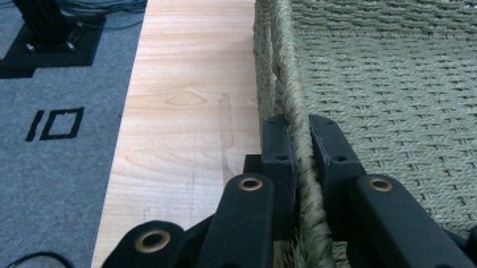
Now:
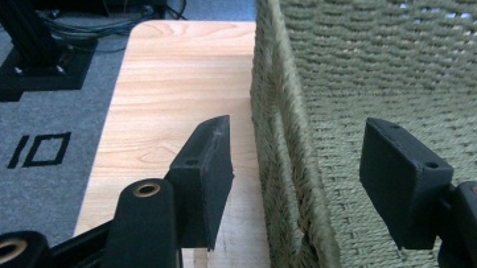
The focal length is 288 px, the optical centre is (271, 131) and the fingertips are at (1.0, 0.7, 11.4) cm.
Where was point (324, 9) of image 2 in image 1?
out of view
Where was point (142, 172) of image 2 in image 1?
[170, 113]
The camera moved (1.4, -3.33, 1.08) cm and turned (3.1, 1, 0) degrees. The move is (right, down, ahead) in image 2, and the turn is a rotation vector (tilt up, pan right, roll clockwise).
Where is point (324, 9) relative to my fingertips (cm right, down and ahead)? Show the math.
Same point in image 1: out of view, so can't triangulate
Estimated depth ~ 23.2 cm
Right of the camera = (x - centre x) * depth / focal length = (324 - 271) * 23.2 / 288 = 4.3 cm
Down from the camera = (y - centre y) * depth / focal length = (9 - 131) * 23.2 / 288 = -9.8 cm
From the fingertips = (right, down, depth) - fingertips = (4.3, -9.8, 23.2) - (1.0, 0.7, 11.4) = (3.3, -10.5, 11.8) cm
Between the fingers? no
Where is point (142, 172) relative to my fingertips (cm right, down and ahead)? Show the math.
Same point in image 1: (170, 113)
Lens distortion: small
Without the rotation = (170, 113) rotated by (-3.1, -1, 0) degrees = (165, 129)
Shift in y = 129 - 172 = -43 px
Pixels from centre = 129 - 131 = -2 px
Depth = (focal length * move down - pixels from centre * move ahead) / shift = (288 * (-3.33) - (-2) * 1.08) / (-43) = (-959.04 - (-2.16)) / (-43) = -956.88 / (-43) = 22.3 cm
Right of the camera = (x - centre x) * depth / focal length = (142 - 271) * 22.3 / 288 = -10.0 cm
Down from the camera = (y - centre y) * depth / focal length = (172 - 131) * 22.3 / 288 = 3.2 cm
From the fingertips = (right, down, depth) - fingertips = (-10.0, 3.2, 22.3) - (1.0, 0.7, 11.4) = (-11.0, 2.5, 10.9) cm
Between the fingers? no
